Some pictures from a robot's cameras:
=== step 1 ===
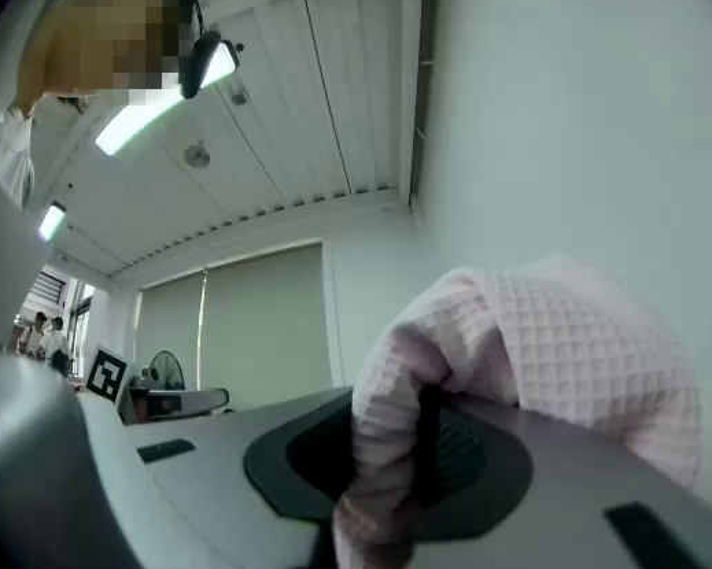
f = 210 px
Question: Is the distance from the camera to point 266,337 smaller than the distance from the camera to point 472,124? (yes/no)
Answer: no

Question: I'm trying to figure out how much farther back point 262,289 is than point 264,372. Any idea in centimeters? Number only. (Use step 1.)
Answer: 31

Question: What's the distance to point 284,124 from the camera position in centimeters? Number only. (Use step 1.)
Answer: 139

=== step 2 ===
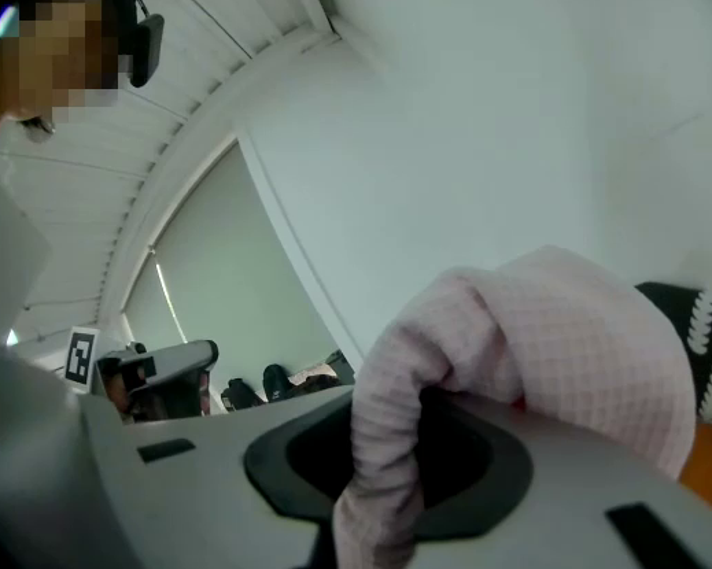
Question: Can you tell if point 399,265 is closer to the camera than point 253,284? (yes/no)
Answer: yes

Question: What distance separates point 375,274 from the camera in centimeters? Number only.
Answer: 106

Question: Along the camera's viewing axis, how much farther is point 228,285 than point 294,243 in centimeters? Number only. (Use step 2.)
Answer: 36

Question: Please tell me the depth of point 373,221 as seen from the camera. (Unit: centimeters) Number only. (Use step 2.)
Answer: 103

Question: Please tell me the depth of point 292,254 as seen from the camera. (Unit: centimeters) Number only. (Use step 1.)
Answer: 230

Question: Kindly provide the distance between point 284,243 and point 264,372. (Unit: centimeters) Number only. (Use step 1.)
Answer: 135

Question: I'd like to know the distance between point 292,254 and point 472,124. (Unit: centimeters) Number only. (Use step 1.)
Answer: 204

